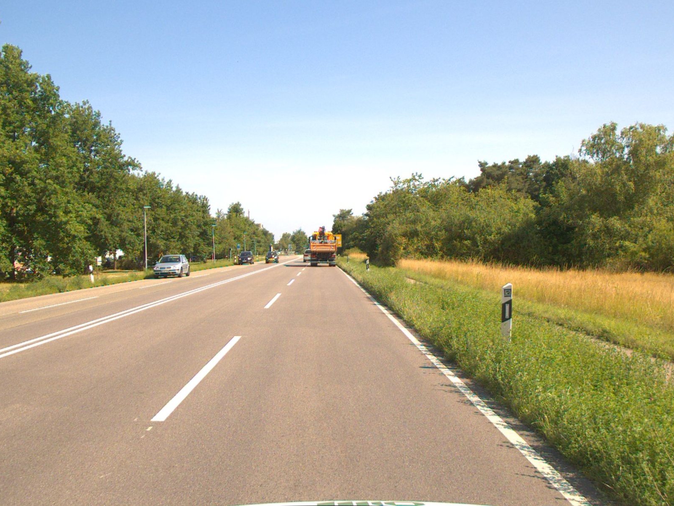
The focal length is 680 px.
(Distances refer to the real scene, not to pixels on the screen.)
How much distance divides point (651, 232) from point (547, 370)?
3969 centimetres

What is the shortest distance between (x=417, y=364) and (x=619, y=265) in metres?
40.5

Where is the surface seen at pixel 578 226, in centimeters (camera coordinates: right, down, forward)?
(1774, -184, 5012)

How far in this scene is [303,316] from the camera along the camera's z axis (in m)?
15.9

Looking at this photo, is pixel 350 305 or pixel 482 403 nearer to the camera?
pixel 482 403

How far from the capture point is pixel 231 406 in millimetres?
6820

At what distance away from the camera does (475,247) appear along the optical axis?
175 ft

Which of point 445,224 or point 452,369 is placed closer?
point 452,369

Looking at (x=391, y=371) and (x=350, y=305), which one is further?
(x=350, y=305)

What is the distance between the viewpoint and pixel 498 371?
23.9 feet

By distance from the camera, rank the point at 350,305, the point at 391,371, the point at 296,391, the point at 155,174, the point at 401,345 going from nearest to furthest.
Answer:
the point at 296,391, the point at 391,371, the point at 401,345, the point at 350,305, the point at 155,174

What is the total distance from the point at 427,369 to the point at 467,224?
1866 inches

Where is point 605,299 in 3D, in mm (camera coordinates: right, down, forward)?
(6235, 1031, 15825)

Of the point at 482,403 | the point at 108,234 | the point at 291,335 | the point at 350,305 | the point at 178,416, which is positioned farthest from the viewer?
the point at 108,234

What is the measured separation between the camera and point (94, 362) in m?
9.33

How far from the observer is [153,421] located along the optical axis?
6.06 metres

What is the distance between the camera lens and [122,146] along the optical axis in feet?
195

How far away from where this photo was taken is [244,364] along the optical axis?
30.0 feet

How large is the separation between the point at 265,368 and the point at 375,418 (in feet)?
9.86

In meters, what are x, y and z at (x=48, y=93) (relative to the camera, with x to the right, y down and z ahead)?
(-18.47, -9.73, 43.46)

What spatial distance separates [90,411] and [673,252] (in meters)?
40.9

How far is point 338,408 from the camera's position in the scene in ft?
21.9

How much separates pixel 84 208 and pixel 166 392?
51258mm
